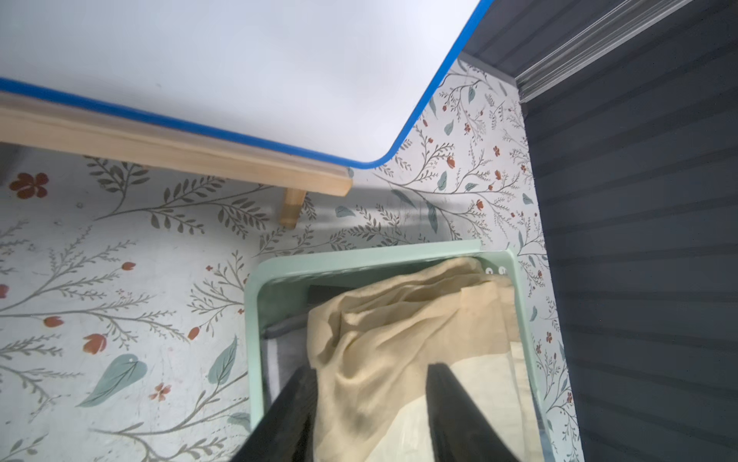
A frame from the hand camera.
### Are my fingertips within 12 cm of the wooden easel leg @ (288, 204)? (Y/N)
N.

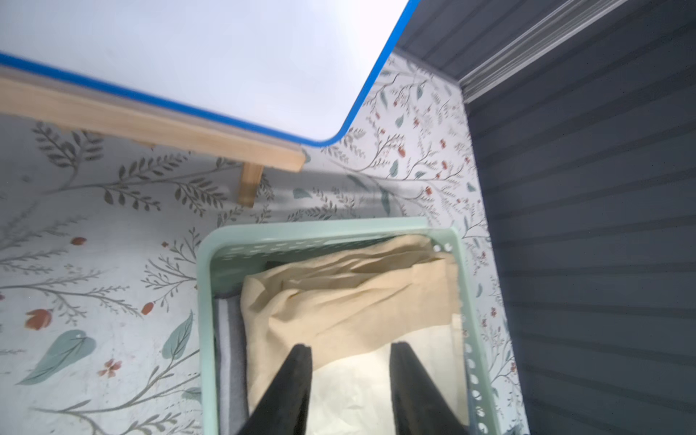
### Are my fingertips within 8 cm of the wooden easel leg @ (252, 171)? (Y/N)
N.

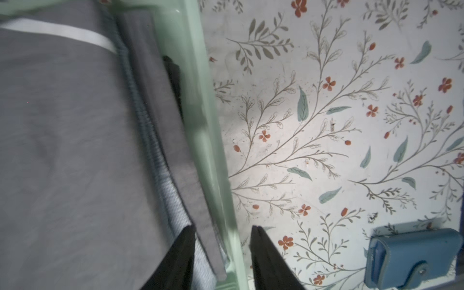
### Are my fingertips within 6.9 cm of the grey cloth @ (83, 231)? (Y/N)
N.

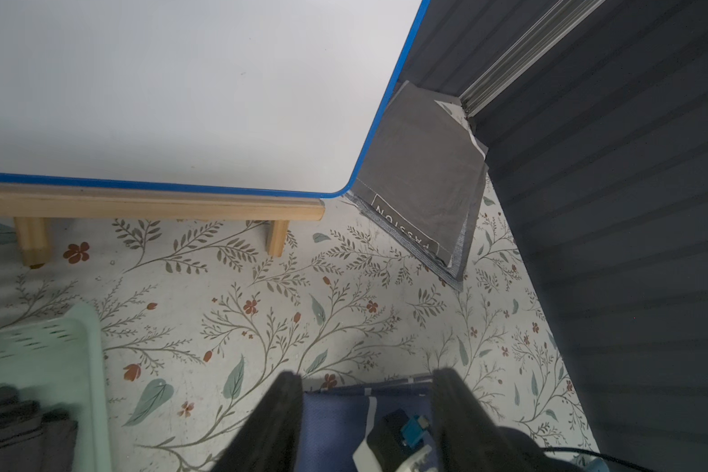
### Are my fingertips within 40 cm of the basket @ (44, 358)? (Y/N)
Y.

